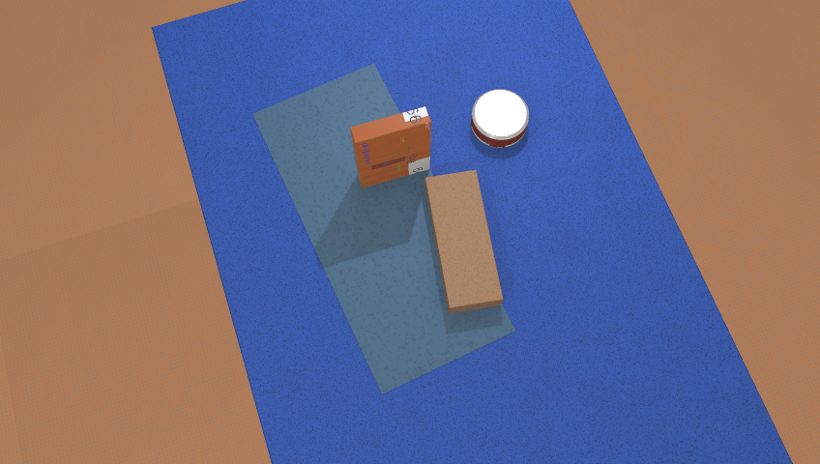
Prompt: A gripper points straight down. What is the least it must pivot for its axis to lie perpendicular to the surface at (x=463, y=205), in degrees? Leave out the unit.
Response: 0

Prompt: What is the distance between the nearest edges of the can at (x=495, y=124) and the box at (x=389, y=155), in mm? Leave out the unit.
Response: 82

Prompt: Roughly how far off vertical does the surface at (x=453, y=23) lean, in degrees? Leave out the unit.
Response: 90

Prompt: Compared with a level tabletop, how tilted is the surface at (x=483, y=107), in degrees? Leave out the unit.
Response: 0

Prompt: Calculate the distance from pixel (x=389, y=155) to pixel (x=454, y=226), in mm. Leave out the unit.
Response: 137

